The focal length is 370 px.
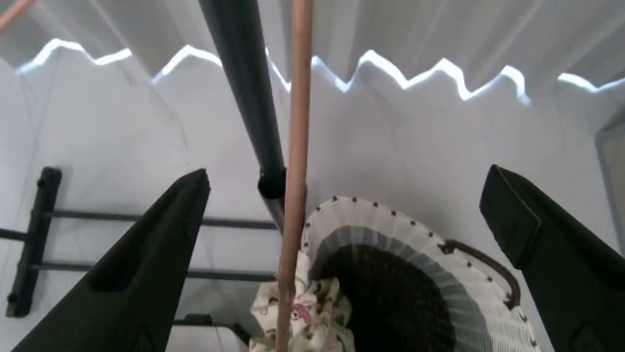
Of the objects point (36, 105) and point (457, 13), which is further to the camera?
point (36, 105)

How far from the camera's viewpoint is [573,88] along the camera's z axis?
3.831 ft

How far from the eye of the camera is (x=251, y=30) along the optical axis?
0.141 meters

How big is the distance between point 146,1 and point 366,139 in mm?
697

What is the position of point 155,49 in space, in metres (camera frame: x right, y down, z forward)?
(-0.462, -0.371, 1.089)

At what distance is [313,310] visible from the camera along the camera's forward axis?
0.555 meters

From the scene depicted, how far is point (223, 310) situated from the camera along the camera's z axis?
0.981 m

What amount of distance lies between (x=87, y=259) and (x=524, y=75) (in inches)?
54.90

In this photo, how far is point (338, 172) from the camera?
3.577 ft

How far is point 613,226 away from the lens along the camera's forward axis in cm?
107.1

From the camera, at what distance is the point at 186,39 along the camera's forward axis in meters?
1.101

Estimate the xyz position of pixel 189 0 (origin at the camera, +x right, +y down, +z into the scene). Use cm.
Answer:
(-30.8, -43.9, 93.1)

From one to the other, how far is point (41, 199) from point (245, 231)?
568 millimetres

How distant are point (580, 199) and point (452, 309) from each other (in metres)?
0.628

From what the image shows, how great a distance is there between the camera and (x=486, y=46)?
3.304 ft

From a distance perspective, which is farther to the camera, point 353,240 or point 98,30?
point 98,30

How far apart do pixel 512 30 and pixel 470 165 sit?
38.6 cm

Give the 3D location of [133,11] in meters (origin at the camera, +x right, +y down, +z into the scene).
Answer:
(-0.460, -0.422, 0.956)

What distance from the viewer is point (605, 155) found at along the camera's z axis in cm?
111.5

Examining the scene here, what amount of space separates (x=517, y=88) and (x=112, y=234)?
1.307 meters

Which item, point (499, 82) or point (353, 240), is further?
point (499, 82)
